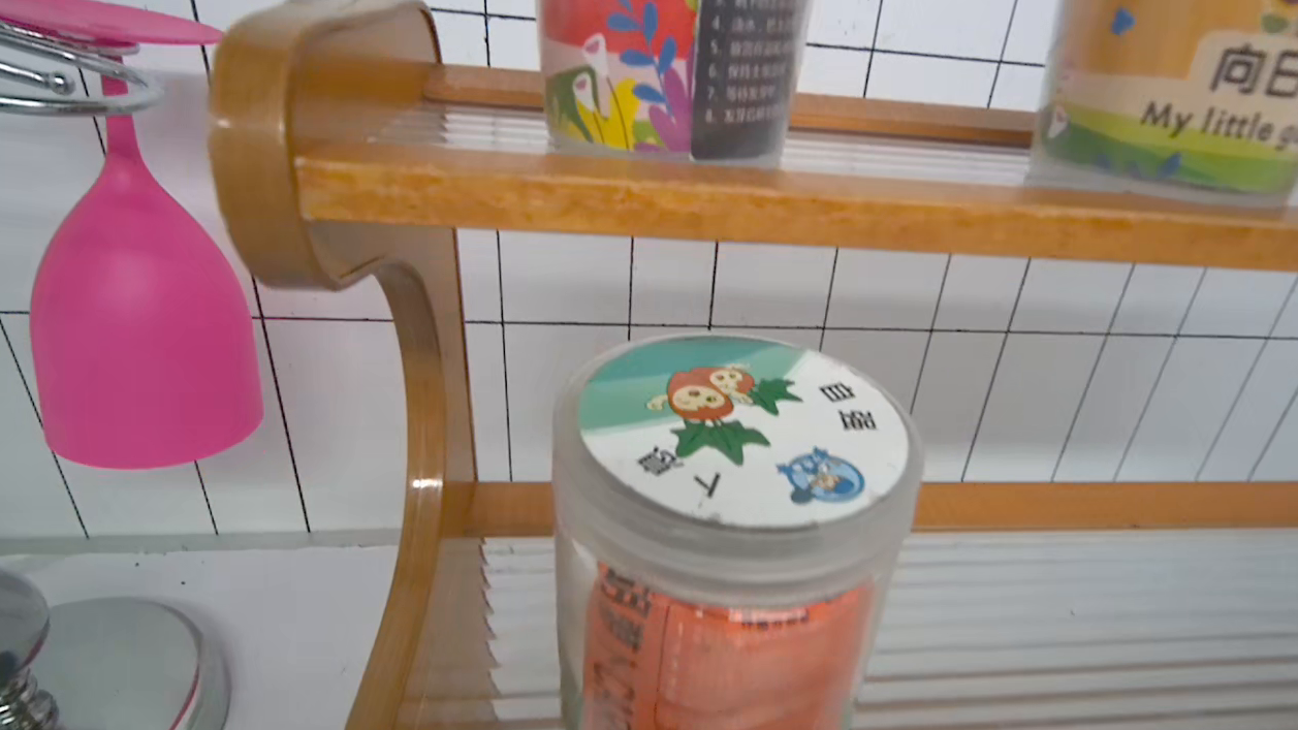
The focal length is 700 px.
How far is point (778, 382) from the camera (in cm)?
17.3
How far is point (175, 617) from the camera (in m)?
0.358
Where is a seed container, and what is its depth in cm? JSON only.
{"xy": [731, 579], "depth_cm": 12.9}
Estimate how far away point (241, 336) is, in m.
0.323
